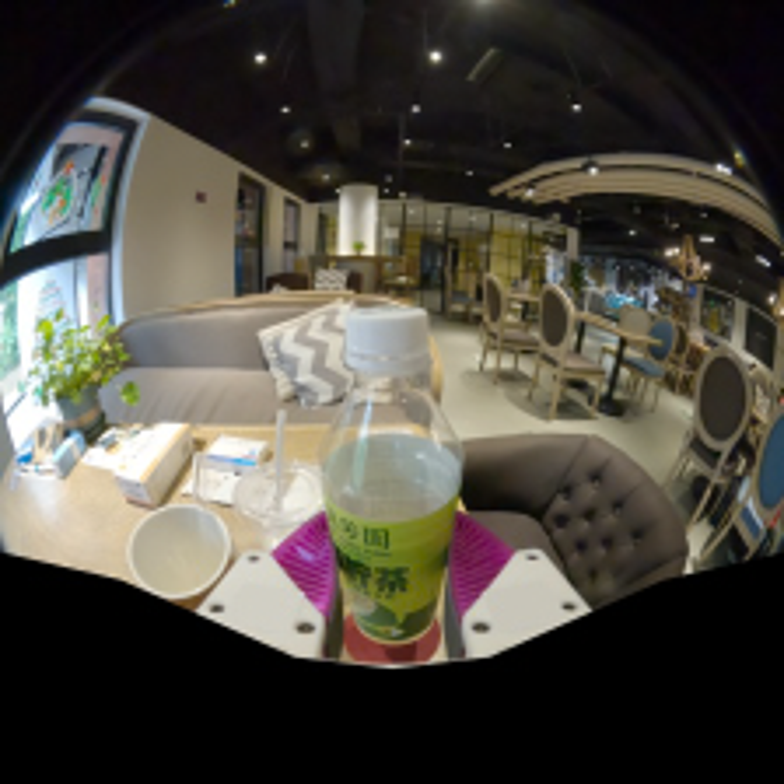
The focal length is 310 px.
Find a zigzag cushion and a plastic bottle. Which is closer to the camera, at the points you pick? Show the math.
Zigzag cushion: at (309, 355), depth ≈ 114.1 cm
Plastic bottle: at (390, 460), depth ≈ 8.8 cm
Depths: 8.8 < 114.1
Closer to the camera: plastic bottle
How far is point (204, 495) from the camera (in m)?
0.354
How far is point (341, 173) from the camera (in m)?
4.079
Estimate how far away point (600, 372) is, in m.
1.958
